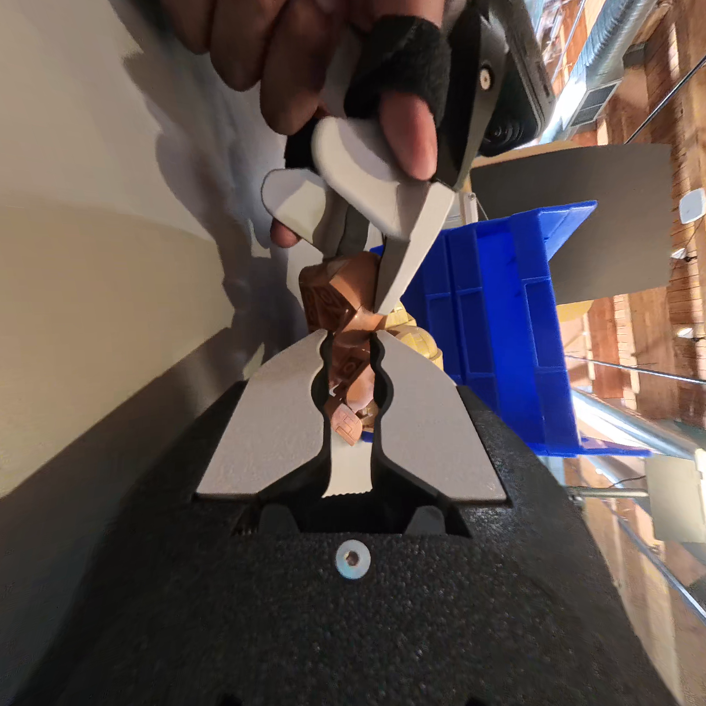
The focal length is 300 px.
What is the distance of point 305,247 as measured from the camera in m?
0.223

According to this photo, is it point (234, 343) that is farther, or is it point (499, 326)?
point (499, 326)

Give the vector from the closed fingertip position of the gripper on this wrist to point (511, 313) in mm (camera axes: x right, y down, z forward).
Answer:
(135, -25, 108)

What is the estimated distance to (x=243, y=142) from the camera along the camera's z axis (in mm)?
162

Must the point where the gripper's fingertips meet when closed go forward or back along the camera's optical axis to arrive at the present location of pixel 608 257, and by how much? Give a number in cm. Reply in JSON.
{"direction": "forward", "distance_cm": 45.1}

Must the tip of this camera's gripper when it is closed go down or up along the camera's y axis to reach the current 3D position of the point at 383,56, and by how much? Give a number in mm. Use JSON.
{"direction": "up", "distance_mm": 84}

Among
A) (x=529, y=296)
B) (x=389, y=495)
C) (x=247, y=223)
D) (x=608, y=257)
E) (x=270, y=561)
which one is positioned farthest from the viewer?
(x=608, y=257)

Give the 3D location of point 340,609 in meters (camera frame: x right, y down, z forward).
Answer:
(-0.002, 0.038, 0.044)

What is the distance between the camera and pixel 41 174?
0.252ft

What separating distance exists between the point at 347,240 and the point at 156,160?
0.090 m

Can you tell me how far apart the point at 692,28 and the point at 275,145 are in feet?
14.750

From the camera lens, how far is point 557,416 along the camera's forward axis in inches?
8.95

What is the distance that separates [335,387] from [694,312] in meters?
4.891

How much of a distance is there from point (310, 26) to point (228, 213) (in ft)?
0.252

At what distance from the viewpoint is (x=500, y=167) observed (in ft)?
1.856

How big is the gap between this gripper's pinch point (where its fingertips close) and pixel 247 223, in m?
0.084

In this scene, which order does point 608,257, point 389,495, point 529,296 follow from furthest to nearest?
point 608,257, point 529,296, point 389,495

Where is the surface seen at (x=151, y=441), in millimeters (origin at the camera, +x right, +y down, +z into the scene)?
(-66, 29, 97)

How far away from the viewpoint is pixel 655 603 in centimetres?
418.4

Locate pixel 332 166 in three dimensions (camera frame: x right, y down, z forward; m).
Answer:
(-0.007, -0.064, 0.101)

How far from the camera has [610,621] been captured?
0.047m

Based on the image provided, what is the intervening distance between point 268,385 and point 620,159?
82.6 cm

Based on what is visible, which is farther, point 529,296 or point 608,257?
point 608,257

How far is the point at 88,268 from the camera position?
0.085m

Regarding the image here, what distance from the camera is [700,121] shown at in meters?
2.495

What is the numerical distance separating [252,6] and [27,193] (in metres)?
0.090

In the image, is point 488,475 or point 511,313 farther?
point 511,313
